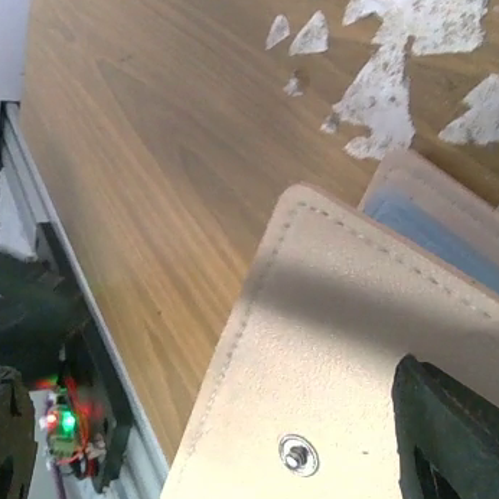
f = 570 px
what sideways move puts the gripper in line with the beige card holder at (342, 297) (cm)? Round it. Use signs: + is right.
2
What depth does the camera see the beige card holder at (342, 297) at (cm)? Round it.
10
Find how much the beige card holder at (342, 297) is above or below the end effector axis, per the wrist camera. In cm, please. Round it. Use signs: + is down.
-1
